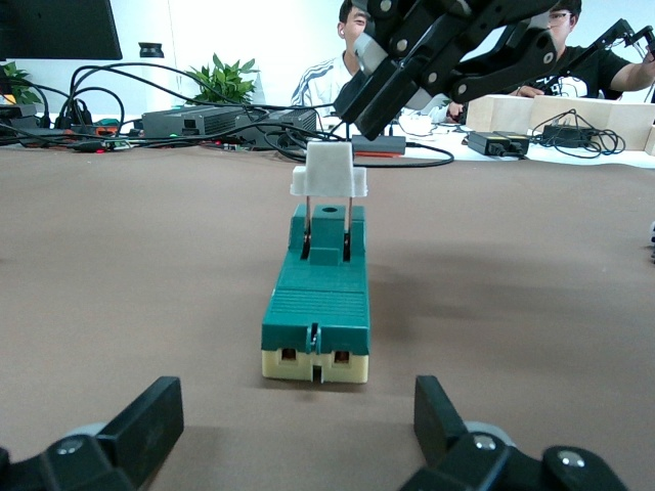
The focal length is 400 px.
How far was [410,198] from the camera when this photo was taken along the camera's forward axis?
1.400ft

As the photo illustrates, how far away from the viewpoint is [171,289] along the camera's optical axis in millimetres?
237

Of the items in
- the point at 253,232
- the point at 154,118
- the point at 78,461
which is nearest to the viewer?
the point at 78,461

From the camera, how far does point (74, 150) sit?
662 mm

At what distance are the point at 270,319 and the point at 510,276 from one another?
17.4cm

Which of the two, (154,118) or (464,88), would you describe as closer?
(464,88)

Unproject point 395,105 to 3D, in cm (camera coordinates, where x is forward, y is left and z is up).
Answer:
(22.7, -3.7, 8.3)

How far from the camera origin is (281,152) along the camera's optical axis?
2.007 feet

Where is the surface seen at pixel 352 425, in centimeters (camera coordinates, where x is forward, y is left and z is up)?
(14.6, -0.8, -6.5)

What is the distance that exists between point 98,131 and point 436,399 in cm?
82.9

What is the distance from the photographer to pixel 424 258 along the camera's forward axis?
0.28 meters

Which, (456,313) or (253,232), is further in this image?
(253,232)

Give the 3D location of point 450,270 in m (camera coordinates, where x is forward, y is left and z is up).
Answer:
(0.266, -0.081, -0.014)

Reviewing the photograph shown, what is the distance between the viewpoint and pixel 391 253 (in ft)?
0.96

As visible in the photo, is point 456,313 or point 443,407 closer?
point 443,407

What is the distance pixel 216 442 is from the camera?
0.453ft

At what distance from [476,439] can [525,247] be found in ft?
0.77

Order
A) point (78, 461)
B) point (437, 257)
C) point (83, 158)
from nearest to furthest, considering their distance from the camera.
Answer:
point (78, 461) < point (437, 257) < point (83, 158)

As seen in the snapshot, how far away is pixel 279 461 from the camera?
13.2 centimetres

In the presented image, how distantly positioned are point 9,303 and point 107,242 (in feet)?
0.29

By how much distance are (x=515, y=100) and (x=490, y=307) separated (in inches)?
39.22

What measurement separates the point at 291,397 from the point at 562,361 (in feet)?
0.41

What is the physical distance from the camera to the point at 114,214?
1.190ft
